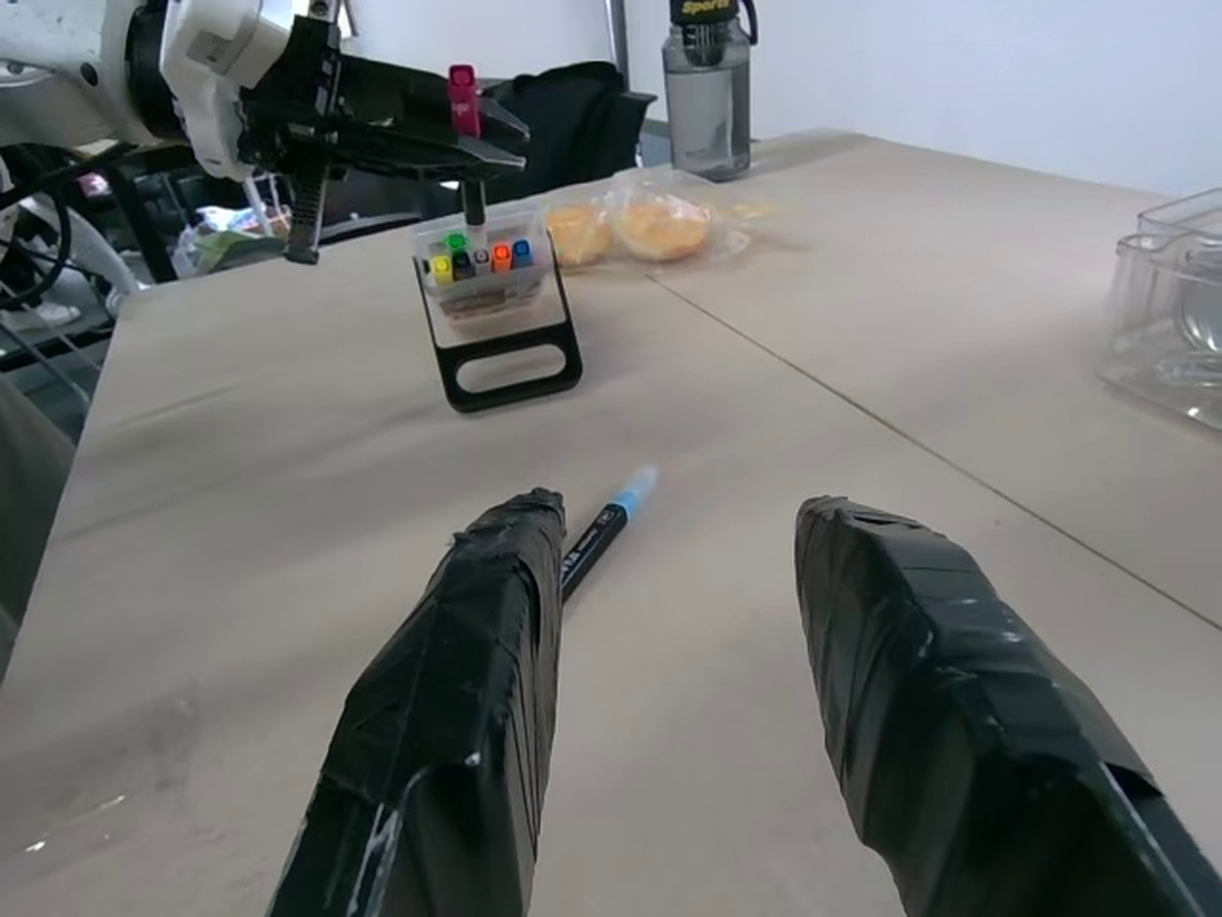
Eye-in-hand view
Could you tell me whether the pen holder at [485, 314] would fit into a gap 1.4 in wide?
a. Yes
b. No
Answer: b
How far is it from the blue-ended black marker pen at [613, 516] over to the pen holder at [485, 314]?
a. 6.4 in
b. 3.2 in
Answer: a
